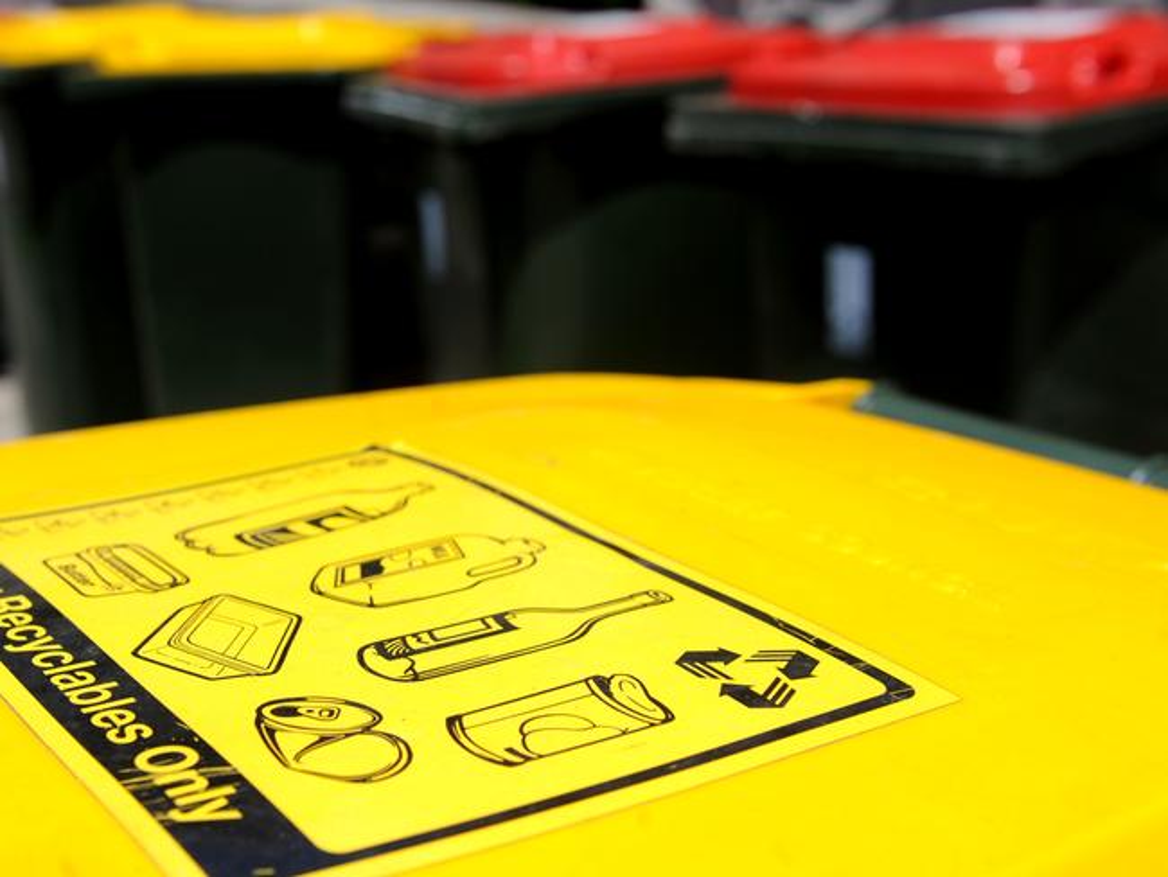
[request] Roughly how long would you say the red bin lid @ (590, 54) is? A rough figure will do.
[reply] 0.5 m.
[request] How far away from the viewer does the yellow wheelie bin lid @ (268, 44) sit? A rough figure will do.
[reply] 3.5 m.
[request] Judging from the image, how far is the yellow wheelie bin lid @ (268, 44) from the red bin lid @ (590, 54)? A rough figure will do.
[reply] 0.6 m.
